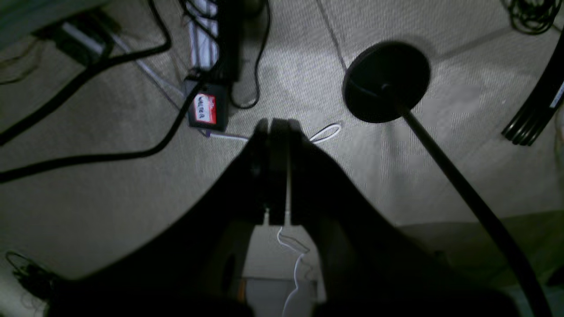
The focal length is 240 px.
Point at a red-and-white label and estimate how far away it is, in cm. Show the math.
Pixel: (204, 100)
Edge pixels: (204, 94), (205, 122)
Span in the image = √((205 - 204)² + (122 - 94)²) = 28 px
True span ≈ 6.8 cm
Distance from the camera = focal length × true span / span in the image = 240 × 6.8 / 28 = 58.3 cm
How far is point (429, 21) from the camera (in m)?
0.53
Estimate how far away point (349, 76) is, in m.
0.60
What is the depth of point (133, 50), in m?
0.57
